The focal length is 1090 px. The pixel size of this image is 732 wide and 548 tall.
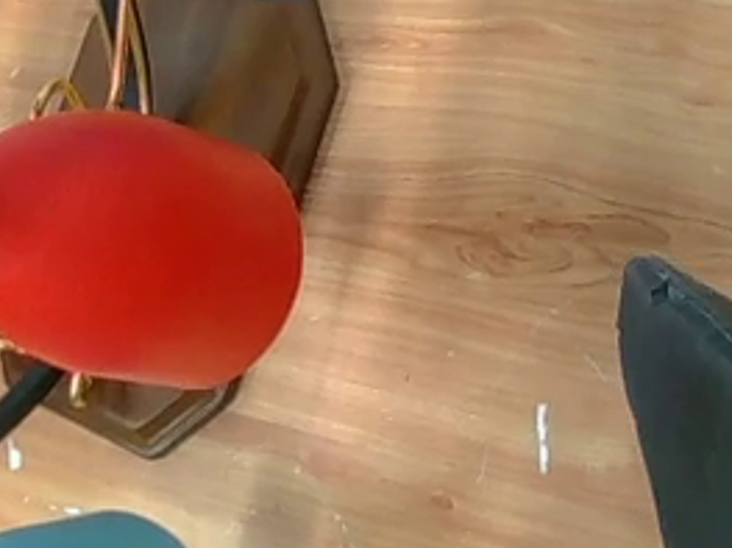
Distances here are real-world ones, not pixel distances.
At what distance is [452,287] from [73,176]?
0.199 m

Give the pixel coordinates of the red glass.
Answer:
(84, 237)

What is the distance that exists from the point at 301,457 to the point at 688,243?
17.9cm

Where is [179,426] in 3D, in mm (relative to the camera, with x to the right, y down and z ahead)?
(-81, 65, 477)

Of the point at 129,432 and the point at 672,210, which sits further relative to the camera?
the point at 129,432

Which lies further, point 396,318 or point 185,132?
point 396,318

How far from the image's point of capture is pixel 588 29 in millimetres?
431

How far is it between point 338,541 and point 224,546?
2.09 inches

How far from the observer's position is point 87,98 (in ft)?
1.683

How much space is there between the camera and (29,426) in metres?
0.519

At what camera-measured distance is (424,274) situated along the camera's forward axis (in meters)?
0.448

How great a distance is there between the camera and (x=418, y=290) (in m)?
0.448

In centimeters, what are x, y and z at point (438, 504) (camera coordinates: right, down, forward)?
(2.8, 8.9, 43.7)

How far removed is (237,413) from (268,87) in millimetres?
141

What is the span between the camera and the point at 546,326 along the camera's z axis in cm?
42.7

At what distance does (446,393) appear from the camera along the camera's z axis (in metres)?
0.439

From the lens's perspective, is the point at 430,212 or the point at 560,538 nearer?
the point at 560,538

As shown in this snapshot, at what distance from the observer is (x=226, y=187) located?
0.320 m
